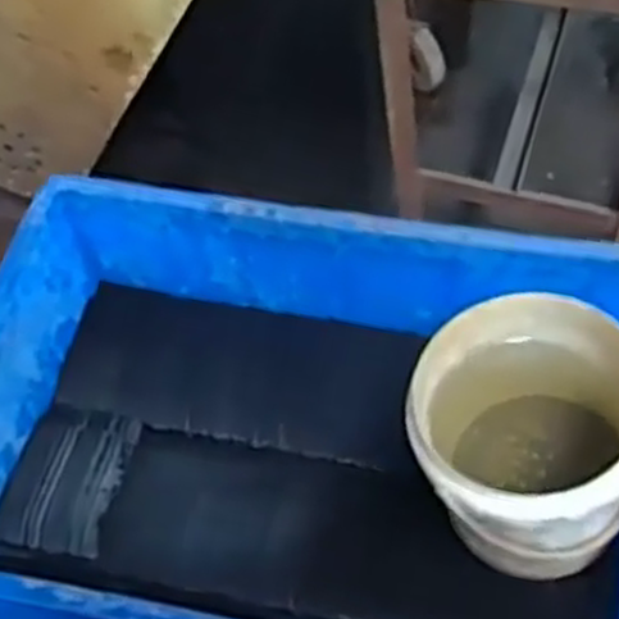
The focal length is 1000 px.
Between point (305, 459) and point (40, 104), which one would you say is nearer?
point (305, 459)

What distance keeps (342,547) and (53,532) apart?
0.225 meters

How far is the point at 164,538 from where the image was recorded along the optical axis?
2.576 feet

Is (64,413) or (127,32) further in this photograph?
(127,32)

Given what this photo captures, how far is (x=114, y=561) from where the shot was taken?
2.550 ft

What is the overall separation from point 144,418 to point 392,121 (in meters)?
0.689

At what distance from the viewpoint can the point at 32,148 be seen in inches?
60.41

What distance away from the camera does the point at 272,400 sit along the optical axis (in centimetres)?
85.5

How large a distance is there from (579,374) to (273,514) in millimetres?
263

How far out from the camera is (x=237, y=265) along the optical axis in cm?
84.1

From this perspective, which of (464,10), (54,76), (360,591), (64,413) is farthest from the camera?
(464,10)

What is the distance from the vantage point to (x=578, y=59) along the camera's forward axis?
200.5cm

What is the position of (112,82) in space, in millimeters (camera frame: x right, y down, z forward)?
(-269, -310, 1377)

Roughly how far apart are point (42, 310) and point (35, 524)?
17.4cm

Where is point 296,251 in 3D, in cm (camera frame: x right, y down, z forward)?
(-1.0, -4.6, 80.4)

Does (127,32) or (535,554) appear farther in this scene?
(127,32)

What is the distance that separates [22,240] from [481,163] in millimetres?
1173

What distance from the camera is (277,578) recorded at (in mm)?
771

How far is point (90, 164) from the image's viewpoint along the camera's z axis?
1.513 meters

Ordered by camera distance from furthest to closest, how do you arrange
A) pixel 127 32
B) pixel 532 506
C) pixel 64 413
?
pixel 127 32 → pixel 64 413 → pixel 532 506

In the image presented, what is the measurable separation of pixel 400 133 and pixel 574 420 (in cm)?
73.0

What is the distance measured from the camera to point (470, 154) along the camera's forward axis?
6.106ft

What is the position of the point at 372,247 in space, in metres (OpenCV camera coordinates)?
(0.049, -0.048, 0.785)
